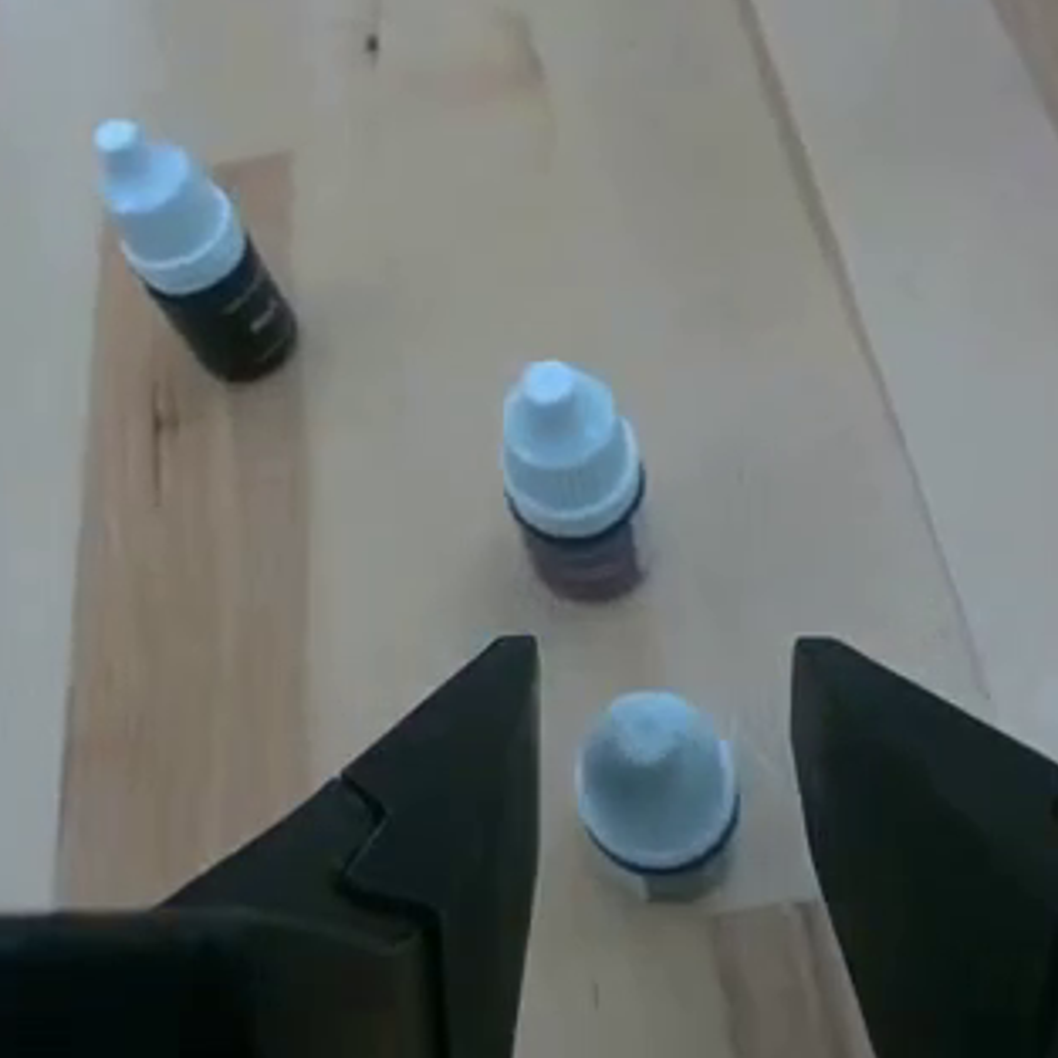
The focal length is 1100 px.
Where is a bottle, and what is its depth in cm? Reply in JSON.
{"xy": [201, 268], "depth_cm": 16.7}
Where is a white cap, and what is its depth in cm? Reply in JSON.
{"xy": [569, 434], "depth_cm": 12.8}
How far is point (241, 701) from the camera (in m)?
0.164
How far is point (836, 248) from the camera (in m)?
0.188
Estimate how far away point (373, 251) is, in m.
0.202
